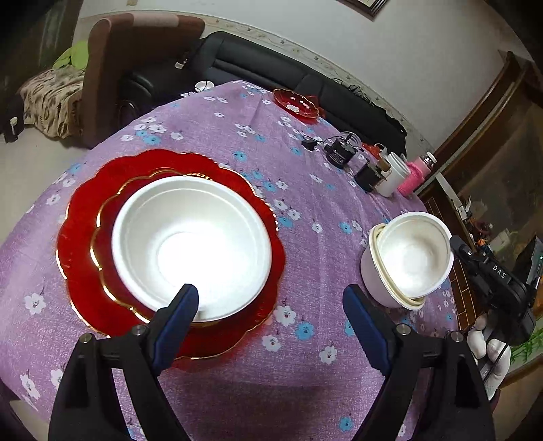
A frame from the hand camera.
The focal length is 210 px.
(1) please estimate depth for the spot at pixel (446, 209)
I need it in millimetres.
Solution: 1017 mm
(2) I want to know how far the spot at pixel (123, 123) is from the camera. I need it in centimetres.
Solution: 96.2 cm
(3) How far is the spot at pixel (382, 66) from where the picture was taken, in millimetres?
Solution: 1089 mm
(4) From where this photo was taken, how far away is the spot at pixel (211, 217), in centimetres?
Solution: 20.0 cm
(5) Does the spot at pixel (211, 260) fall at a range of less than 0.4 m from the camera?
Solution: Yes
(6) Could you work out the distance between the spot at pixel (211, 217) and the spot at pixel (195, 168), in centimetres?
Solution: 6.0 cm
